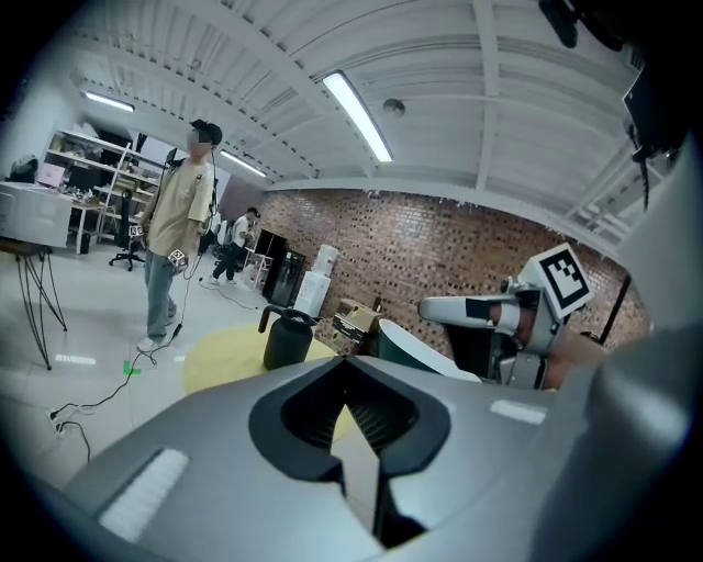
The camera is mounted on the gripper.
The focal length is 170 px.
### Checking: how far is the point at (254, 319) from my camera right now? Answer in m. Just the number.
2.05

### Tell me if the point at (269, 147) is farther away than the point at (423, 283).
Yep

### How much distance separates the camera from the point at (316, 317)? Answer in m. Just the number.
2.46

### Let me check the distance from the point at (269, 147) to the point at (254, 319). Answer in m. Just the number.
3.27

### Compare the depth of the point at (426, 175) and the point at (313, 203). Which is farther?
point at (313, 203)

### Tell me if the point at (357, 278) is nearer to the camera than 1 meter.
Nope

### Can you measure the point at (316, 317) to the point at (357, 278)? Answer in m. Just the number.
0.86

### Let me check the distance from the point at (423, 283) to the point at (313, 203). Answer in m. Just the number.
2.56

